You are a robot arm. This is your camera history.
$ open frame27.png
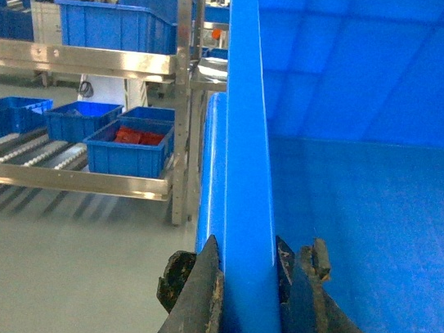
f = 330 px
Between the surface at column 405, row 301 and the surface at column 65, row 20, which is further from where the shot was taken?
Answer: the surface at column 65, row 20
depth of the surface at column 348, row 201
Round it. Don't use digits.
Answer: twenty-nine centimetres
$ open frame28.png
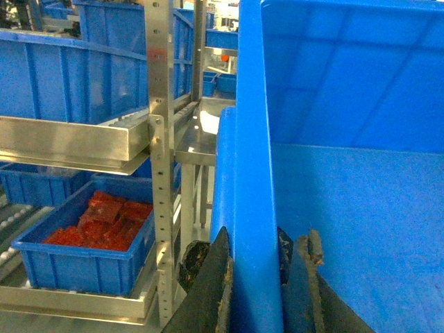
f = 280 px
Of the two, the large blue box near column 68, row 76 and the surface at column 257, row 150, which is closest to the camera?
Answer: the surface at column 257, row 150
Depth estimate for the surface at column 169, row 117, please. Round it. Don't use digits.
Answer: sixty-five centimetres
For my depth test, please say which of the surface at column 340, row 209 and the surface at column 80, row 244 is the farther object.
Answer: the surface at column 80, row 244
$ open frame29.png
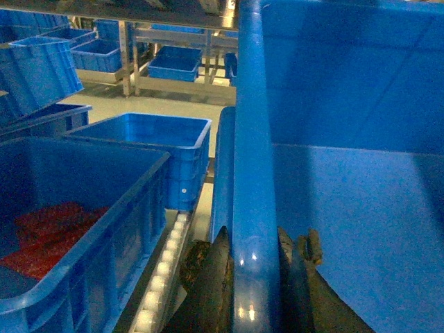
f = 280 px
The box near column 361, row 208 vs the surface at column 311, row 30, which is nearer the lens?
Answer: the surface at column 311, row 30
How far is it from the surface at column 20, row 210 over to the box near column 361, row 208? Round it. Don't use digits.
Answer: sixty-seven centimetres
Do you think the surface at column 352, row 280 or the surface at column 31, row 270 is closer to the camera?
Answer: the surface at column 352, row 280
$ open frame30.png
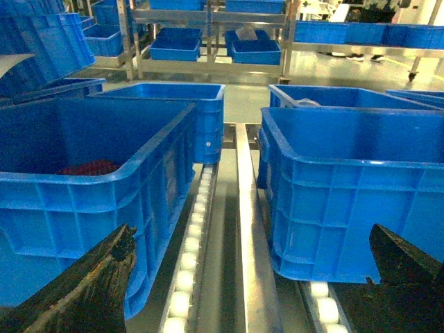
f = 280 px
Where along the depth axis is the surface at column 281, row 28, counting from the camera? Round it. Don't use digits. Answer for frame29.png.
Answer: twenty-two centimetres
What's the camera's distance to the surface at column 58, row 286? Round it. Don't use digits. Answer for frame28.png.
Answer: eighty-three centimetres
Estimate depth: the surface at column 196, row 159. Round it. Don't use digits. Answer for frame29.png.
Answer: sixty-seven centimetres
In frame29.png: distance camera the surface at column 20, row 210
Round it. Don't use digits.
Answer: sixty centimetres
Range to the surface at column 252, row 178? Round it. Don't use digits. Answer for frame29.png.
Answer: ten centimetres
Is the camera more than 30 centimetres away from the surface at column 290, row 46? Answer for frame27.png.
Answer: no
